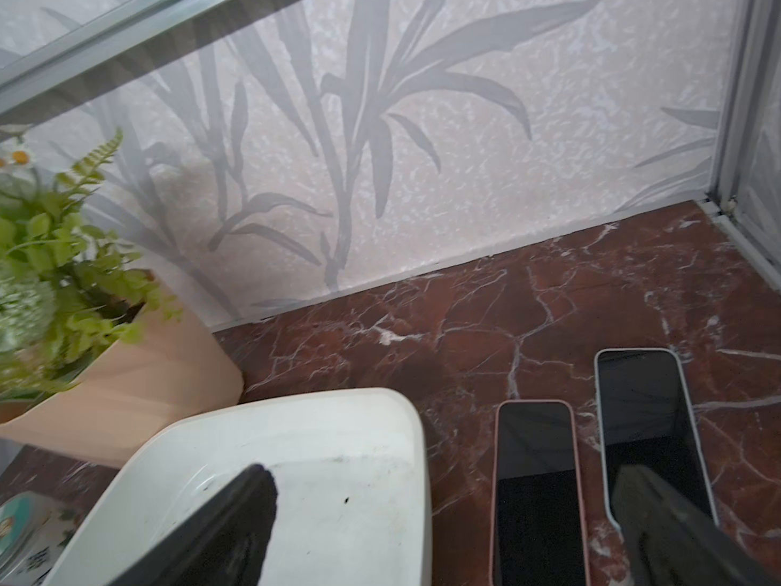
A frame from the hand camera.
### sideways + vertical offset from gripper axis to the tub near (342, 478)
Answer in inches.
To center the tub near (342, 478) on the tool axis, the gripper moves 4.3 inches to the left and 10.2 inches down.

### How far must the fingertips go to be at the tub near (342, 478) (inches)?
From the end effector fingertips to the tub near (342, 478) it is 13.3 inches.

